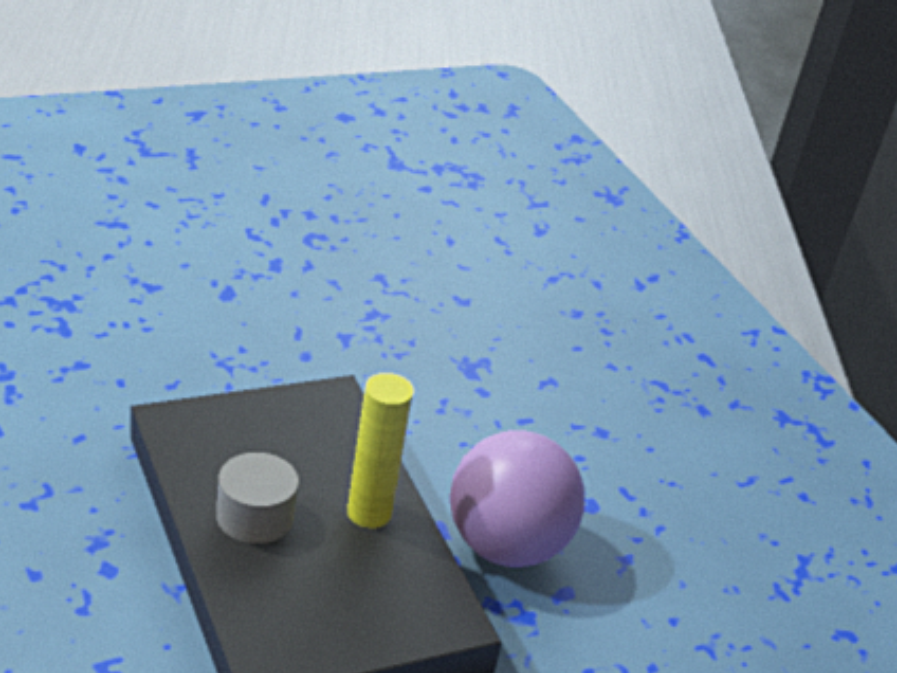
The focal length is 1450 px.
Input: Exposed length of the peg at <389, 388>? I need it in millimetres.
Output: Approximately 46 millimetres
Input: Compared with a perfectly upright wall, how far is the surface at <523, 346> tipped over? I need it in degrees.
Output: Approximately 90°
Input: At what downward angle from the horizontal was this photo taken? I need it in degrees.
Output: Approximately 36°
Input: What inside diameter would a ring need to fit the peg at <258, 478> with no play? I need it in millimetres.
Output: Approximately 22 millimetres
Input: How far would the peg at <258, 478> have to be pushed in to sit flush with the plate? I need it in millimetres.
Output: Approximately 14 millimetres
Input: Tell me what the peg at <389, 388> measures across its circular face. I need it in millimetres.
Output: Approximately 13 millimetres
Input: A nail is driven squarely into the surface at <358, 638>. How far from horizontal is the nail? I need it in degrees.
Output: Approximately 90°
